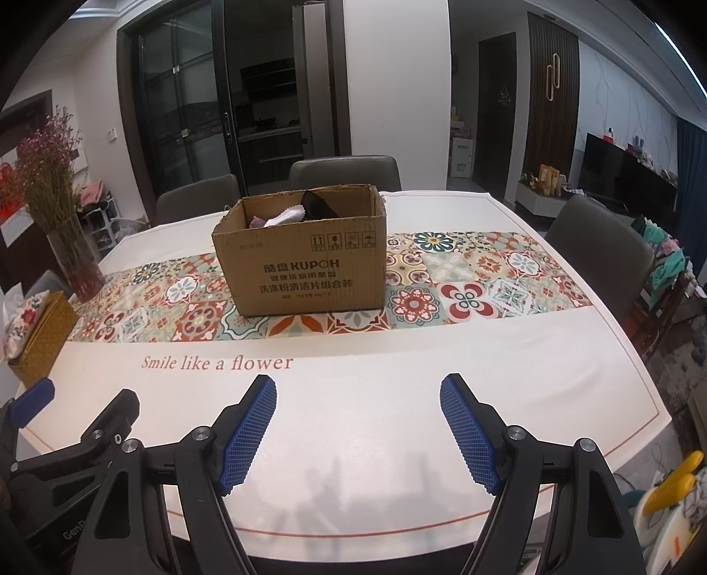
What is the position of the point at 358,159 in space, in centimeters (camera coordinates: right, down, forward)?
(0.3, -49.1, 82.9)

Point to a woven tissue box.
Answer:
[38,336]

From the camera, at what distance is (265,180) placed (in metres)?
3.323

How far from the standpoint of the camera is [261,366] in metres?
0.353

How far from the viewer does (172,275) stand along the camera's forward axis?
547 millimetres

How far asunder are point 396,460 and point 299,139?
3663 millimetres

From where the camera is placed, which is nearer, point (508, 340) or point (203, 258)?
point (508, 340)

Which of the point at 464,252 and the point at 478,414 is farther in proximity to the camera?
the point at 464,252

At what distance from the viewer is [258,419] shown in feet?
0.317

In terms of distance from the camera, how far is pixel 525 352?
1.127 ft

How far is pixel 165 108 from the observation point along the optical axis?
1141 mm

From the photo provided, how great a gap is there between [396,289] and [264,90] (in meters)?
3.915

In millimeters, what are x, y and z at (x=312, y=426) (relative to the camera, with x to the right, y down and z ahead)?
(-52, 139, 288)

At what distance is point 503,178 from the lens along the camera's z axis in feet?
8.498

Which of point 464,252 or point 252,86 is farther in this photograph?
point 252,86

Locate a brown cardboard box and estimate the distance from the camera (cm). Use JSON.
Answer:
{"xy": [305, 261], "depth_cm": 35.5}

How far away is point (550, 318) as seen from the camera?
15.25 inches

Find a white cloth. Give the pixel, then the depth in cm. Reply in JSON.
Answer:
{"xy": [287, 216], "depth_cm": 43.3}

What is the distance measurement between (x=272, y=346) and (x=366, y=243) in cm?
19.6

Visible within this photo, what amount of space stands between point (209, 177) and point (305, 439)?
6.387ft
